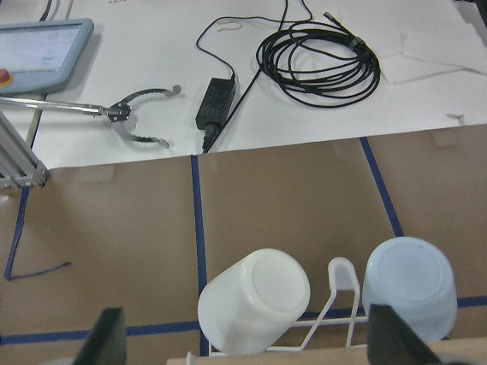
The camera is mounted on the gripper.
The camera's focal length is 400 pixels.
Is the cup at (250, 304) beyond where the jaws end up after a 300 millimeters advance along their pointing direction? No.
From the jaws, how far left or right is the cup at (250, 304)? Right: 1.3 centimeters.
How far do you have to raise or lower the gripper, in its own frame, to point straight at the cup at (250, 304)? Down: 5.1 centimeters.
